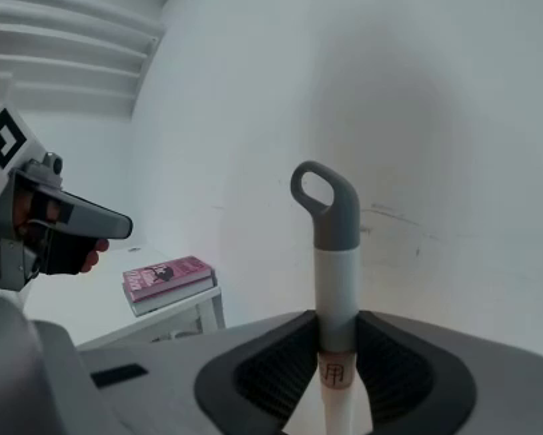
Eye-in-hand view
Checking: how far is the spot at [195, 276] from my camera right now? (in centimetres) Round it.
62 cm
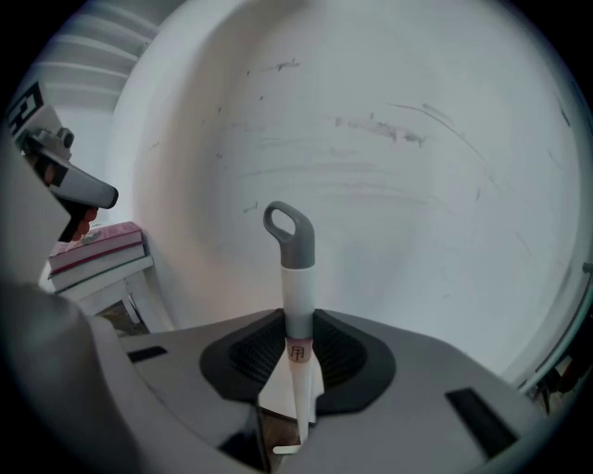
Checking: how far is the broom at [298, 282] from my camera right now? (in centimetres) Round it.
9 cm
